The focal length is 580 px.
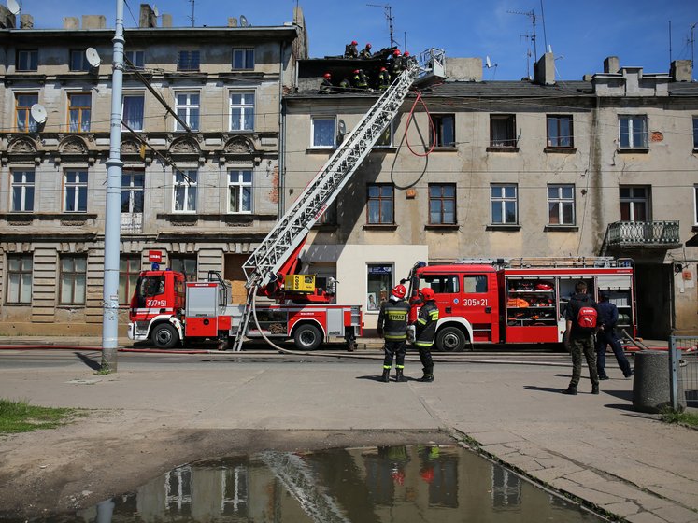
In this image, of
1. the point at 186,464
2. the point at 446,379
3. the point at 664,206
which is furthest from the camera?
the point at 664,206

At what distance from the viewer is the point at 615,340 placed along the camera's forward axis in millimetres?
12334

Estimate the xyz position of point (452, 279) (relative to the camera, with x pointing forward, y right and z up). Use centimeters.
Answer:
(1948, 345, -61)

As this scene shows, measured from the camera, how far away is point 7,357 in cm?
1745

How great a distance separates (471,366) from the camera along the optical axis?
49.0 feet

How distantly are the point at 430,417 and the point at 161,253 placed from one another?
20.3 metres

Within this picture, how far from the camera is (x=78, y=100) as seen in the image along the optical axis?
2753 cm

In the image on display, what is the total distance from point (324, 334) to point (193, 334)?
451 centimetres

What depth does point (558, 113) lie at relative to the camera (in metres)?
27.0

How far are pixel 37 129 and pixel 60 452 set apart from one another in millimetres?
25660

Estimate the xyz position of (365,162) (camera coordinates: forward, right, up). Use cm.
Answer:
(2691, 77, 455)

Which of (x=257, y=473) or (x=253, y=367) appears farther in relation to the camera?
(x=253, y=367)

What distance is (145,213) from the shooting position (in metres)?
26.8

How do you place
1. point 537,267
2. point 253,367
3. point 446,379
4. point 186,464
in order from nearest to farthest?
point 186,464, point 446,379, point 253,367, point 537,267

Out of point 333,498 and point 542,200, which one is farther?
point 542,200

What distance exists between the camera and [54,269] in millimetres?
26547

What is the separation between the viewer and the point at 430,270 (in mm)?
19428

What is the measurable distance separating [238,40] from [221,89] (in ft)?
8.04

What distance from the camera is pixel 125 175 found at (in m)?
27.1

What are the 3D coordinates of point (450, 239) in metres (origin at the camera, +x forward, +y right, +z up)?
(26.69, 4.64, 1.00)

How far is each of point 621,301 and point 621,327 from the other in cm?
89

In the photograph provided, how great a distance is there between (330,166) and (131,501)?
19.7 metres
